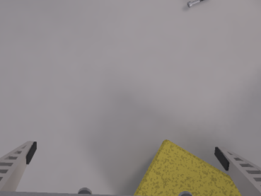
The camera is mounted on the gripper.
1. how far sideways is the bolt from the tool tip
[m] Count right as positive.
0.067
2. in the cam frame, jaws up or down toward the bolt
up
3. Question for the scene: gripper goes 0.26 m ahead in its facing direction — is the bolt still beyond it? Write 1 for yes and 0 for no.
0
